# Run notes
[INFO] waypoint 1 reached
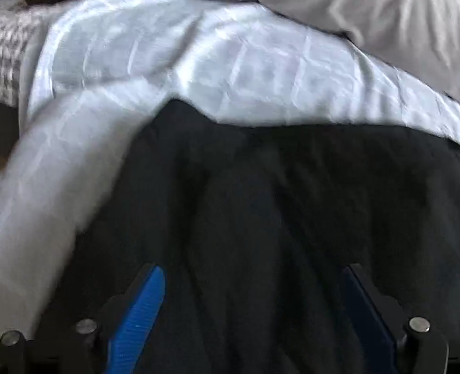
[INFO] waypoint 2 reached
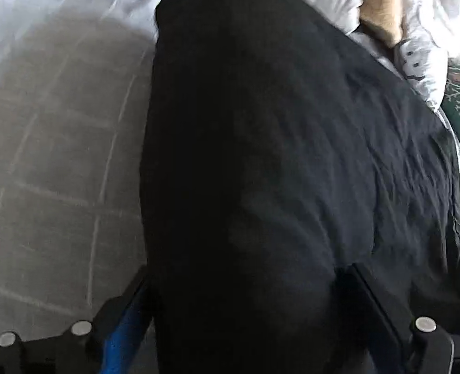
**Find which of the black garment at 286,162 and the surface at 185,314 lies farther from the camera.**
the black garment at 286,162

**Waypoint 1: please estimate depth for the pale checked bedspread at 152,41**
around 0.329 meters

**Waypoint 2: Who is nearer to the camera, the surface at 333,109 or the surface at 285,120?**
the surface at 285,120

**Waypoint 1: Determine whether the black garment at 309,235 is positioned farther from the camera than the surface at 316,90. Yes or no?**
no

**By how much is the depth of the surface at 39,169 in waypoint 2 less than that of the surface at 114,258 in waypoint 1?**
0.027 meters

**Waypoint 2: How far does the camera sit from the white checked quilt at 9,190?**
around 0.124 meters

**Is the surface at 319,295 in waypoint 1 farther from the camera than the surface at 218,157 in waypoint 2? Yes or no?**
yes

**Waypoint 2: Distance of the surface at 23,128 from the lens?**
around 0.145 meters

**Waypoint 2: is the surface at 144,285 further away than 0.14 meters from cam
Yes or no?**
no

